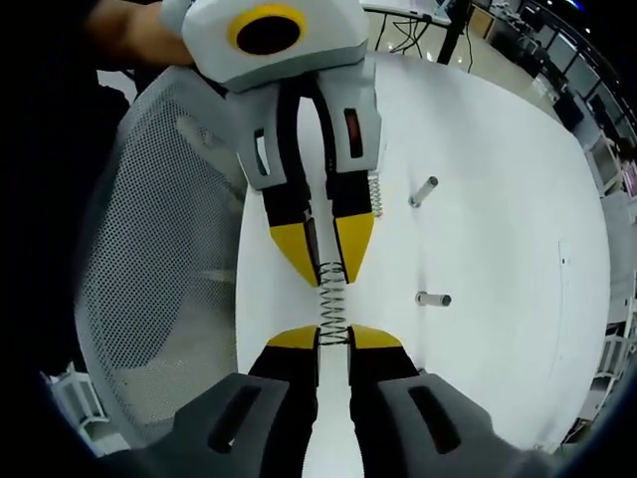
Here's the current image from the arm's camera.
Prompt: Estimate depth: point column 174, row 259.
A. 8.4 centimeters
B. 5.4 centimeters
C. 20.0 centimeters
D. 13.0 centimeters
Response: C

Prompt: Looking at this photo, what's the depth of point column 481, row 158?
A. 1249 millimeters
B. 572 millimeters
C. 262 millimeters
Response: C

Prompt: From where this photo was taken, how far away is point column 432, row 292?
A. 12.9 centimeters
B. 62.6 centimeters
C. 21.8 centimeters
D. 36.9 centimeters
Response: C

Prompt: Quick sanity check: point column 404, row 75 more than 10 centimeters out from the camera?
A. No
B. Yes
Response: B

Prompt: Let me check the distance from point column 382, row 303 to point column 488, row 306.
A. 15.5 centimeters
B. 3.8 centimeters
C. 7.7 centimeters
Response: A

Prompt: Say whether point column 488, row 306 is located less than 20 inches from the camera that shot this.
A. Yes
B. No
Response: A

